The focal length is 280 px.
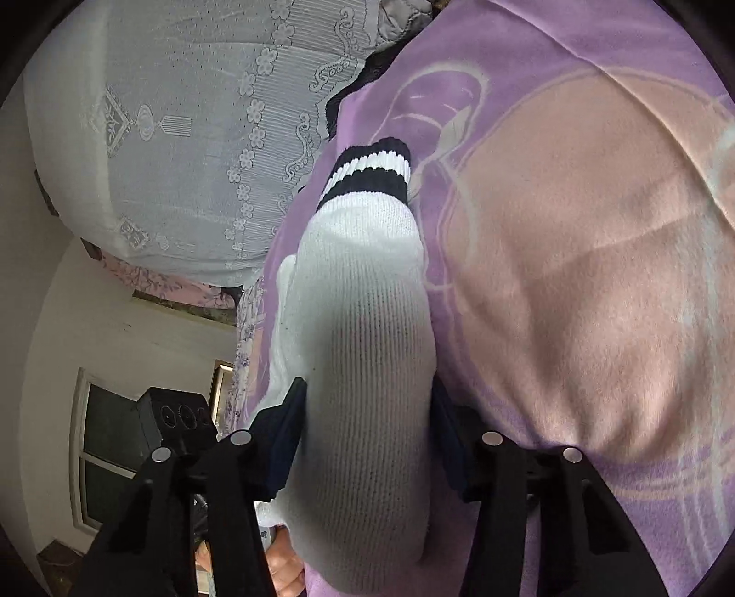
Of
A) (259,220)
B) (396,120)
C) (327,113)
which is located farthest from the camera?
(259,220)

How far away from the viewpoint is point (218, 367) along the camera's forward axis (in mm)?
1523

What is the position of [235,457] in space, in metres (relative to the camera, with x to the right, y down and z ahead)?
(-0.038, 0.042, 0.066)

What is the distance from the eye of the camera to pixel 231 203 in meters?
0.61

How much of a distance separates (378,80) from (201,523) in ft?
1.49

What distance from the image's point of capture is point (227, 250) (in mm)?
780

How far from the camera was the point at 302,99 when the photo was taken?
379 millimetres

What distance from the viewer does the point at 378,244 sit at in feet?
0.45

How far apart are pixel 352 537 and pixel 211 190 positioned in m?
0.72

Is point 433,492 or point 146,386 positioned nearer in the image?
point 433,492

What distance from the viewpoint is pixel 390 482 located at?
0.282ft

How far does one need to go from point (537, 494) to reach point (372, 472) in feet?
0.19

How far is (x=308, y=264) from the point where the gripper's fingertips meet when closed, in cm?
7.0

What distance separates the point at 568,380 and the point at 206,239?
89.2 cm

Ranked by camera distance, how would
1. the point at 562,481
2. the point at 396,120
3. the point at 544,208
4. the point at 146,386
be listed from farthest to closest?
1. the point at 146,386
2. the point at 396,120
3. the point at 544,208
4. the point at 562,481

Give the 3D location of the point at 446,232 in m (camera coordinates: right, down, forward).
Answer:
(0.037, -0.038, 0.129)

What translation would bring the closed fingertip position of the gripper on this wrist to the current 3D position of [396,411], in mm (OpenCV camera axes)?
(9, 0, -33)

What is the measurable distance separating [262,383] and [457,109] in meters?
0.42

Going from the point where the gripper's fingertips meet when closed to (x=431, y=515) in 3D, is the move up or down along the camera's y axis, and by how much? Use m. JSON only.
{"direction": "down", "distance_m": 0.047}

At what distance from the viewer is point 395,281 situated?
122mm

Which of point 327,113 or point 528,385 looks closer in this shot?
point 528,385

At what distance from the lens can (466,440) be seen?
0.07m

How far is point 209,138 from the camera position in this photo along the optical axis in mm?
432

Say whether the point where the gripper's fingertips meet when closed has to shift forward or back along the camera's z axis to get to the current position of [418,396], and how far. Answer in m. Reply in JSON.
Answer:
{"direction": "back", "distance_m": 0.028}

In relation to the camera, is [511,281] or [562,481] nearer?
[562,481]

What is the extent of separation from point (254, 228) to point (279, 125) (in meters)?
0.33

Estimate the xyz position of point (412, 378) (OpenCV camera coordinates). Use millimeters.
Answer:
(16, 26, 104)
